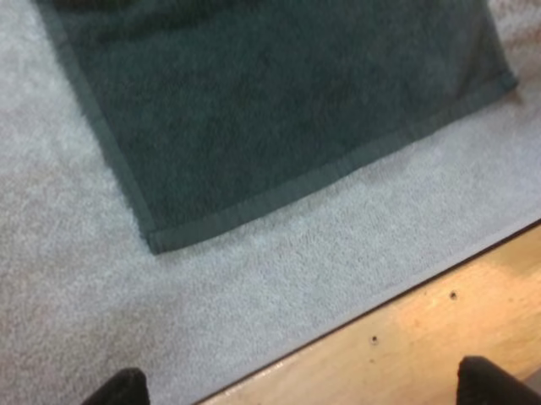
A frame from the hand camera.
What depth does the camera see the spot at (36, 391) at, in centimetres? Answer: 28.2 cm.
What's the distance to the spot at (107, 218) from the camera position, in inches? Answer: Estimated at 11.6 in.
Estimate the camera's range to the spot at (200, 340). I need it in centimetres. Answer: 31.2 cm.
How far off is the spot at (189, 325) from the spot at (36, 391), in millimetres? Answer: It's about 88 mm.
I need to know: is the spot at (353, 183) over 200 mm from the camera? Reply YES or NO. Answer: YES
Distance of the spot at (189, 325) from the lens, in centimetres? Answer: The camera is 31.0 cm from the spot at (189, 325).
